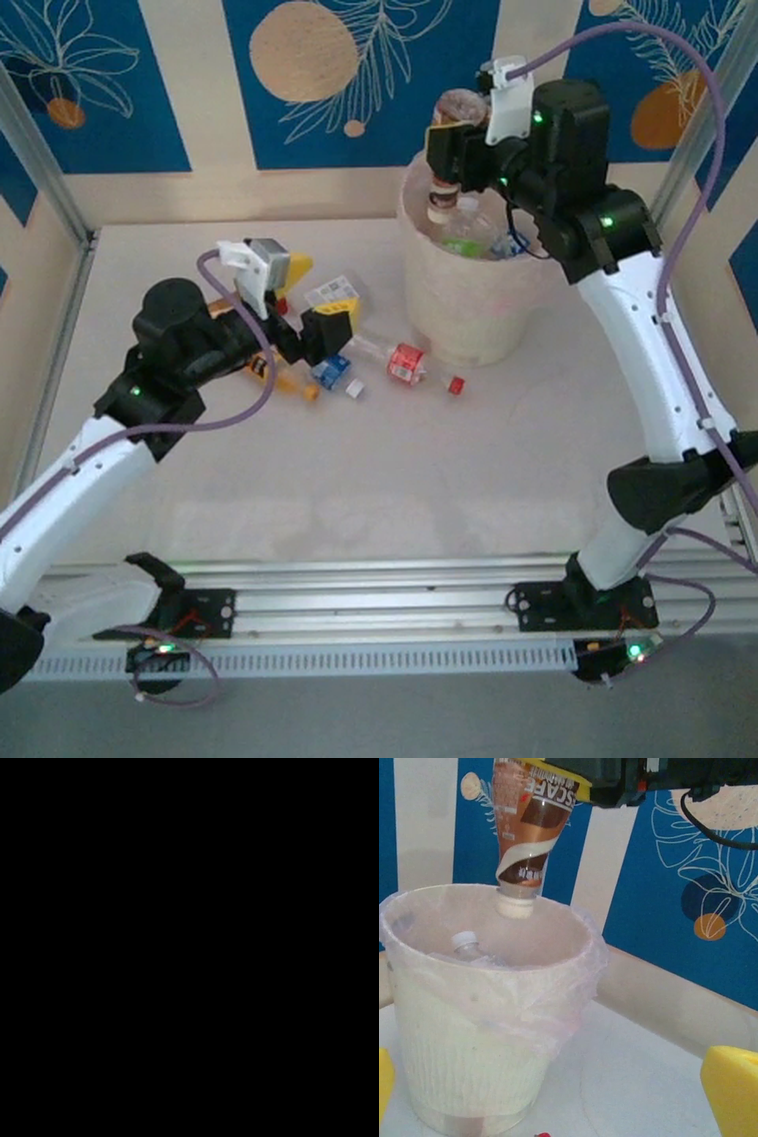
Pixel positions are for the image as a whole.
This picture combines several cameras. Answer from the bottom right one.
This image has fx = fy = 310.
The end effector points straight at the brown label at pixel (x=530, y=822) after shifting 11 millimeters left and 57 millimeters up.
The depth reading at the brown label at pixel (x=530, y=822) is 211 millimeters.
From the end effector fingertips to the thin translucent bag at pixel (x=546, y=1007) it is 212 millimeters.
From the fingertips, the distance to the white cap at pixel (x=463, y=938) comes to 327 millimeters.
